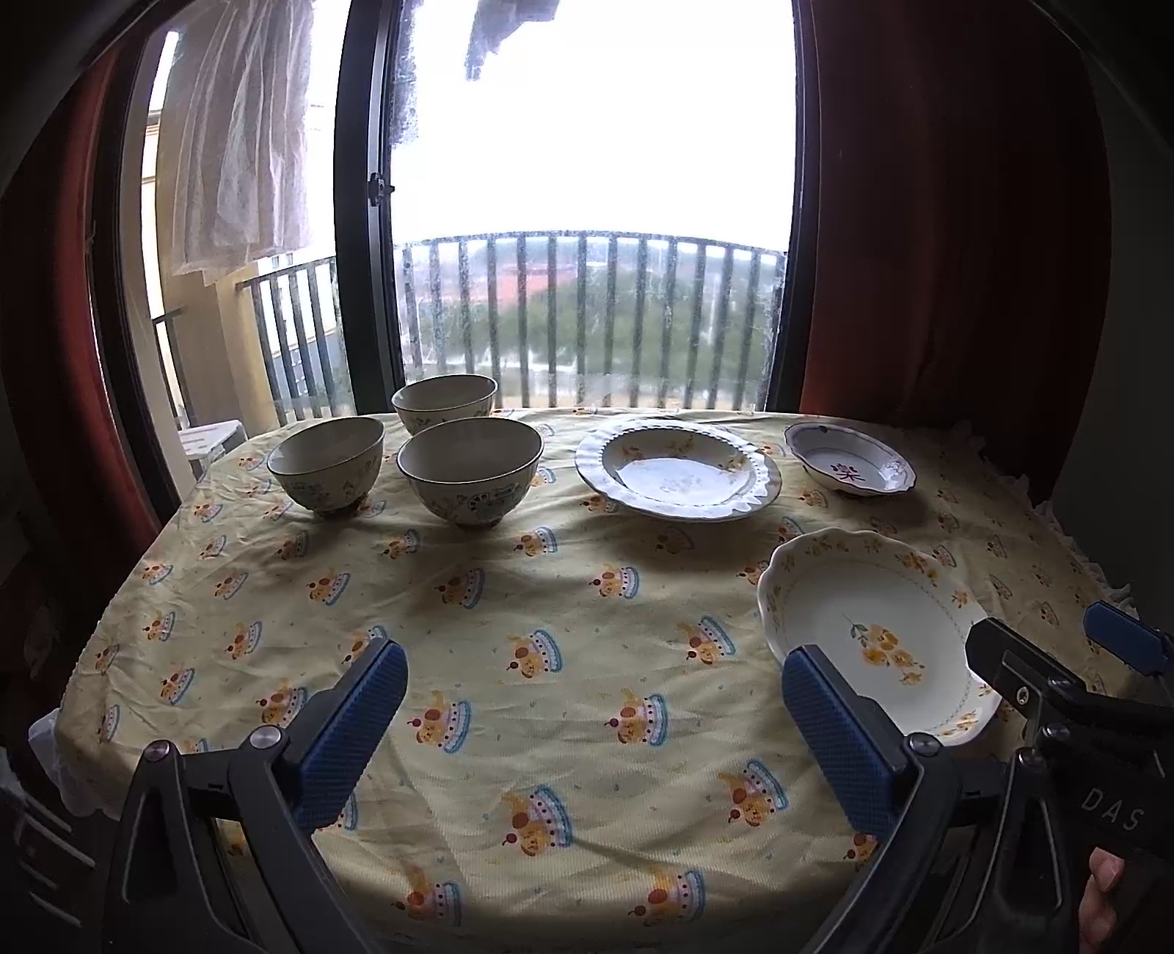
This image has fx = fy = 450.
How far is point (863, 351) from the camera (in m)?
0.584
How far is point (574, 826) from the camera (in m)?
0.189
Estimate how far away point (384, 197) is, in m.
0.565
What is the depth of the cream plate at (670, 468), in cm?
43.9
